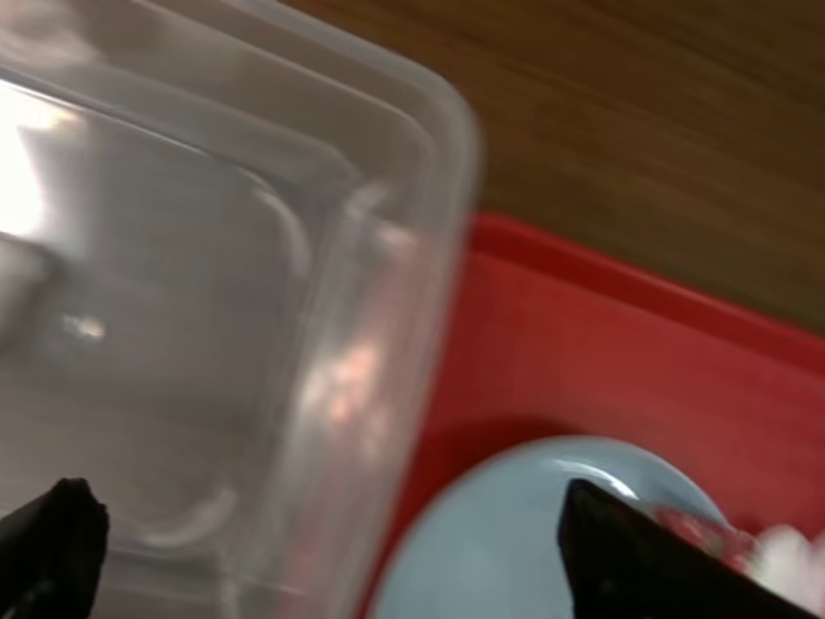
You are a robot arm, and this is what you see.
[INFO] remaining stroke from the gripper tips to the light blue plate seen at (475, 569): 0.098 meters
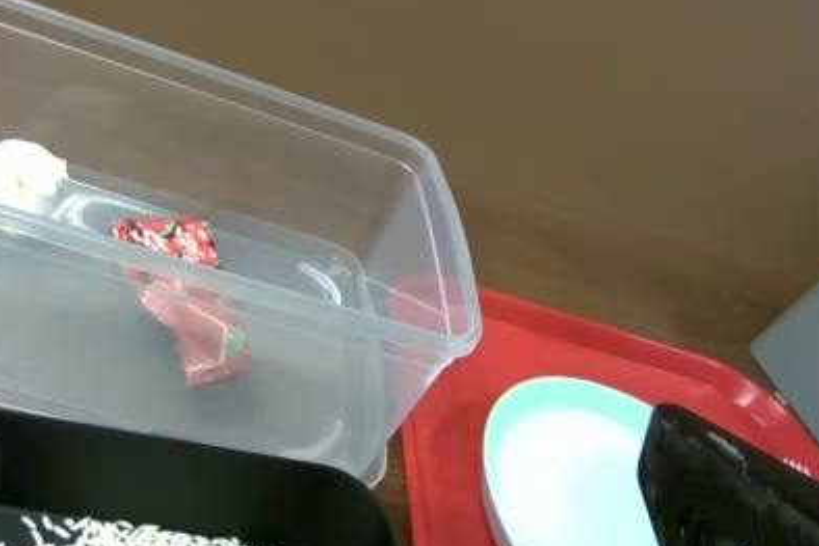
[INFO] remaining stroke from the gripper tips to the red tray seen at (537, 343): 0.289 meters
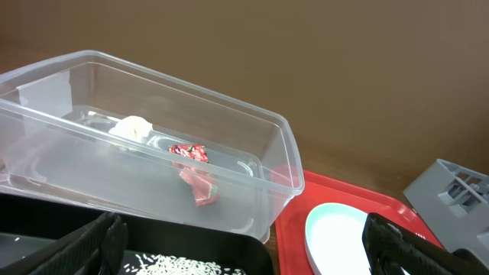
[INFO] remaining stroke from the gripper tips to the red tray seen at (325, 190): 0.289 meters
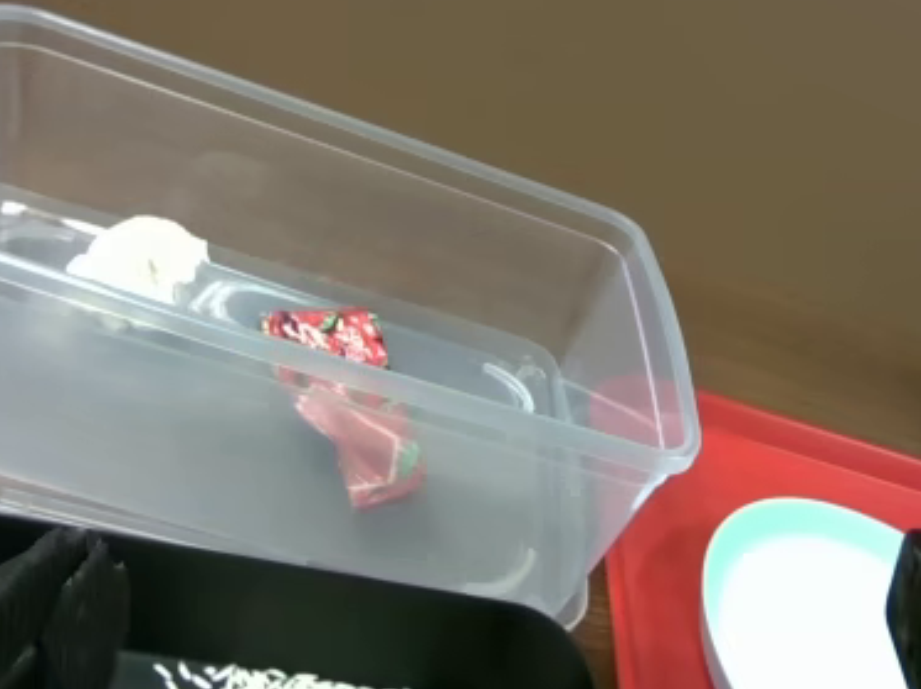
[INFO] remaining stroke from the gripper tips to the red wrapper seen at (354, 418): 0.126 meters
